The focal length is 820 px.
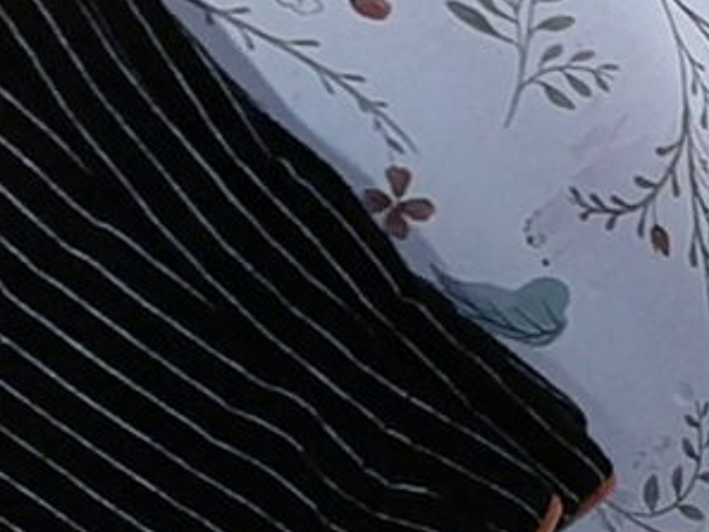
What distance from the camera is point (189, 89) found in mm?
125

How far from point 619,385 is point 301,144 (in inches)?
2.98

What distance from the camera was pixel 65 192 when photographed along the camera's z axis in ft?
0.383

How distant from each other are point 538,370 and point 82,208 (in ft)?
0.274

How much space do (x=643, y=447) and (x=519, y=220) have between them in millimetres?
51

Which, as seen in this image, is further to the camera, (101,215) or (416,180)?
(416,180)

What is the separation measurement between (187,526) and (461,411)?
1.86 inches

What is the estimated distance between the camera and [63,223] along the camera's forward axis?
0.380 feet

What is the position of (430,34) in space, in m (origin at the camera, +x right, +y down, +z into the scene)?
(0.014, -0.044, 0.151)

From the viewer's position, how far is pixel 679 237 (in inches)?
6.32

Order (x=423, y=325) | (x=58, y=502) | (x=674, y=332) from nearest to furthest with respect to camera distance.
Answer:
(x=58, y=502)
(x=423, y=325)
(x=674, y=332)

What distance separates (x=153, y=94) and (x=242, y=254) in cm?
2.8

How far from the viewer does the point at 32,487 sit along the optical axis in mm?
108

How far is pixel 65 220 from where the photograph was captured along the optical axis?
0.116m

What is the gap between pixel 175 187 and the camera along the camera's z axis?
122mm

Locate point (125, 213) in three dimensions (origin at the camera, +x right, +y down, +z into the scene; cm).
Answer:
(-3.4, -0.8, 11.9)

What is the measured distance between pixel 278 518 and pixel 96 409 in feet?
0.102

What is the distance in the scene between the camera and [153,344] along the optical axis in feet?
0.384

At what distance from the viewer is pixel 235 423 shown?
11.9cm

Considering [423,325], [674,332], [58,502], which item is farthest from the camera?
[674,332]

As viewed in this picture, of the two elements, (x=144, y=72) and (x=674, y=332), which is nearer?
(x=144, y=72)

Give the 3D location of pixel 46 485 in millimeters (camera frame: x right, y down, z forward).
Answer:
(-45, 30, 109)

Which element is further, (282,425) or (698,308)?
(698,308)
